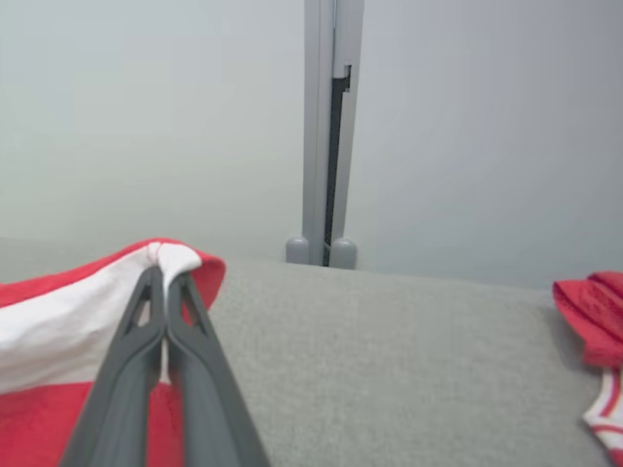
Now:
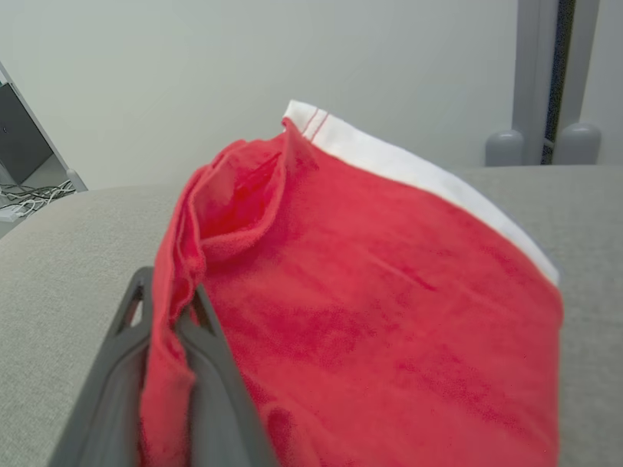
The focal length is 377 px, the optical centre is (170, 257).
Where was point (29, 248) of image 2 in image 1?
out of view
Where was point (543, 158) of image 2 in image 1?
[323, 260]
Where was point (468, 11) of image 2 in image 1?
[273, 149]
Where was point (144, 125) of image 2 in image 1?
[27, 184]
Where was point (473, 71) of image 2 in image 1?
[277, 191]
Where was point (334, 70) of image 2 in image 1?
[185, 172]
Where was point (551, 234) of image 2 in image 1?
[270, 304]
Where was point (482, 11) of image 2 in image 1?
[282, 152]
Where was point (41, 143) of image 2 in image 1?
out of view
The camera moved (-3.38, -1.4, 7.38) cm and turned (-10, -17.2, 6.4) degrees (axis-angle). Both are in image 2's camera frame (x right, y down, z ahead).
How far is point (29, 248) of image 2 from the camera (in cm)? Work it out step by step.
In image 1: out of view, so can't triangulate
Depth ≈ 46.7 cm
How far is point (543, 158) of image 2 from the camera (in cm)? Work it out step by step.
In image 1: (323, 260)
Lens distortion: too large to triangulate
Depth ≈ 43.9 cm
